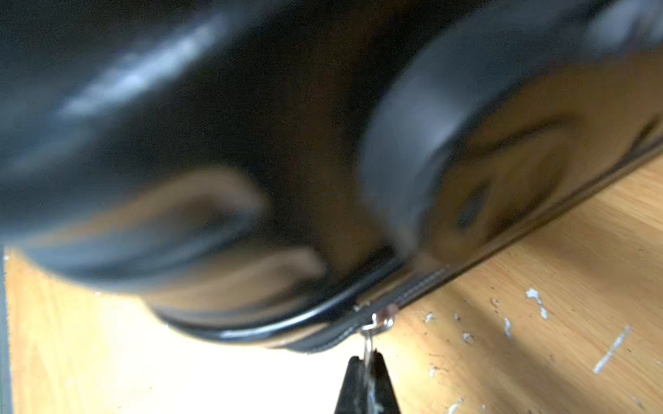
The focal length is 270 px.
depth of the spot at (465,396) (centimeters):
13.9
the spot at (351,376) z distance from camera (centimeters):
7.9
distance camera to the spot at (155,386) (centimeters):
19.3
